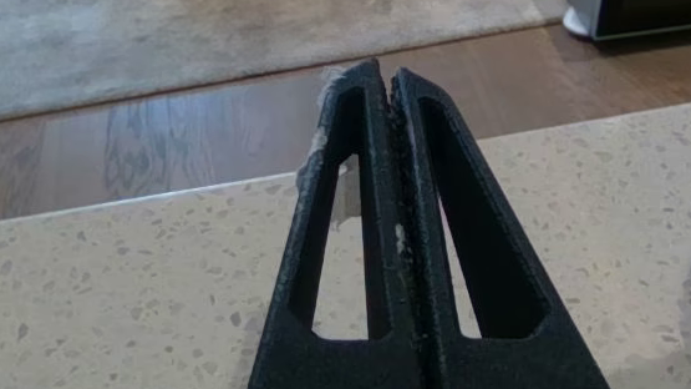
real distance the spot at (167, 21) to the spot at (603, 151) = 6 feet.
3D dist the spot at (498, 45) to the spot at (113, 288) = 5 feet.
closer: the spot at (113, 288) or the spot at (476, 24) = The spot at (113, 288).
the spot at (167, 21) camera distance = 6 feet.
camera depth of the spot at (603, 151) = 1 foot.
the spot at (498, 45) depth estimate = 6 feet.
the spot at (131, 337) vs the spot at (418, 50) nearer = The spot at (131, 337).
